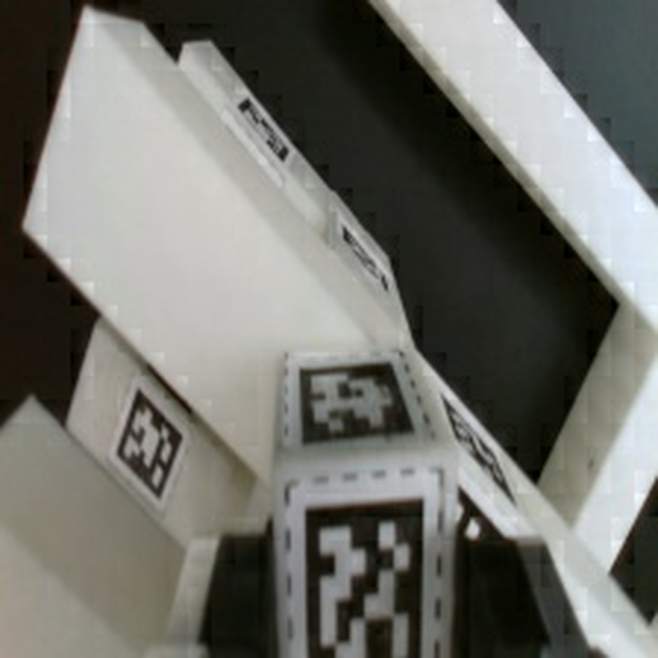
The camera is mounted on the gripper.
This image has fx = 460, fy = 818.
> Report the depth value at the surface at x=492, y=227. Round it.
0.20 m
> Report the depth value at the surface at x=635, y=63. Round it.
0.19 m
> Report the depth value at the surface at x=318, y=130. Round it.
0.19 m
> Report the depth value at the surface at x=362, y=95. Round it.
0.19 m
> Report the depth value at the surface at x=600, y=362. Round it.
0.21 m
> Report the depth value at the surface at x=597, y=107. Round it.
0.19 m
